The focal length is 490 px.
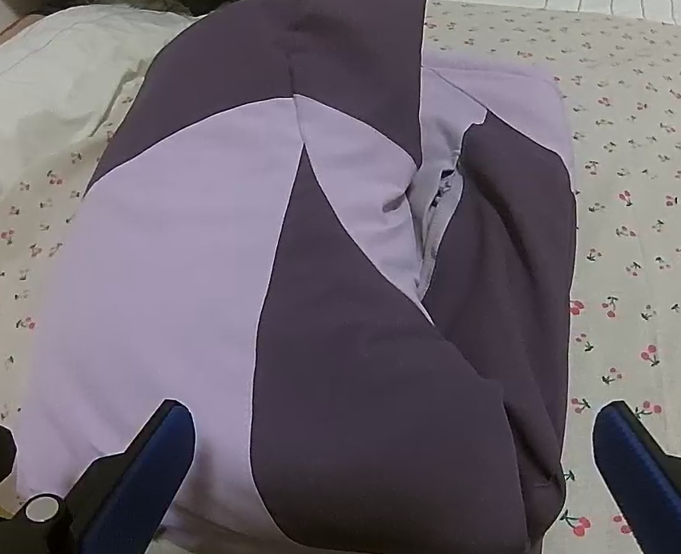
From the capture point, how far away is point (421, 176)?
11.08 inches

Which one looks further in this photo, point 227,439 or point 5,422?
point 5,422

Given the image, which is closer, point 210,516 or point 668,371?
point 210,516

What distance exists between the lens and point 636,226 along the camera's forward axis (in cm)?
36.1

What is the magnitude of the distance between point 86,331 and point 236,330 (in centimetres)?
7.9

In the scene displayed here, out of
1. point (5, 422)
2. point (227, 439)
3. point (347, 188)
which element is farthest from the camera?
point (5, 422)

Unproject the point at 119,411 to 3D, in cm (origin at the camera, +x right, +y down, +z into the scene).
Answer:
(-9.1, 5.5, 18.2)

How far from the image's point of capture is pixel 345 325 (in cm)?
18.2

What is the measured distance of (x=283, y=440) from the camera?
0.526 feet

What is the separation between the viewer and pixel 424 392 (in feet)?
0.532

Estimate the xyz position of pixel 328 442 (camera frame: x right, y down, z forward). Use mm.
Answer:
(-5, 55, 157)

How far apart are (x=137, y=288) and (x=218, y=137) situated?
0.093 m

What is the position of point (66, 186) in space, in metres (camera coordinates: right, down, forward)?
(-0.306, -0.096, 0.476)

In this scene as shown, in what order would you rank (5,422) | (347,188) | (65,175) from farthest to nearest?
1. (65,175)
2. (5,422)
3. (347,188)

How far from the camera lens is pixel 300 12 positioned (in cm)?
28.7

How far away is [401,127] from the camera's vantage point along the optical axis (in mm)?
261

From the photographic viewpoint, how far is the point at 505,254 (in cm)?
22.9

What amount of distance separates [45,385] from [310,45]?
24.1 cm

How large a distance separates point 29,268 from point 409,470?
0.416 metres

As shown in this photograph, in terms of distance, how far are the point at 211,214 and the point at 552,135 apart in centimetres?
22.4

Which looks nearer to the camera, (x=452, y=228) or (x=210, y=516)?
(x=210, y=516)

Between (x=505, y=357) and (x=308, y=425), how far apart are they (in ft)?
0.270

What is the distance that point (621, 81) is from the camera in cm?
49.7
